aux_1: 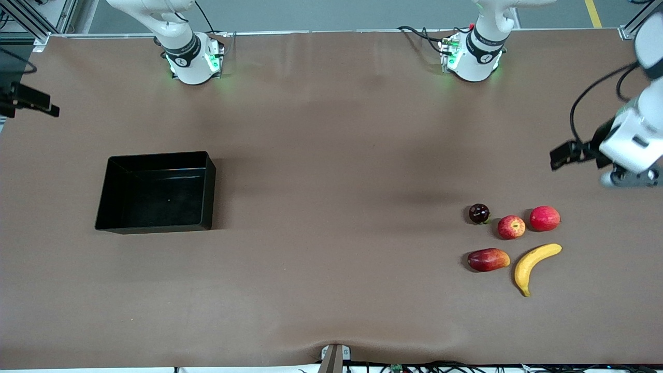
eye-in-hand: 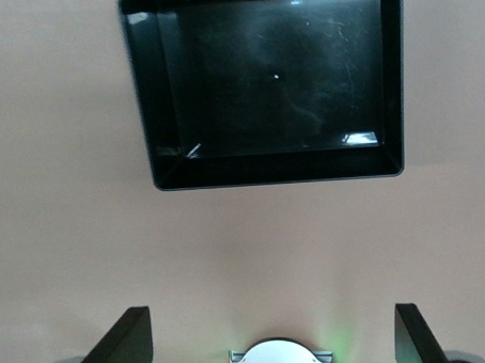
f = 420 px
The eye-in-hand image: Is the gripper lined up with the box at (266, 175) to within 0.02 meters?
no
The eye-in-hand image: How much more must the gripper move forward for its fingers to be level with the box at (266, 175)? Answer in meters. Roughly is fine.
0.39 meters
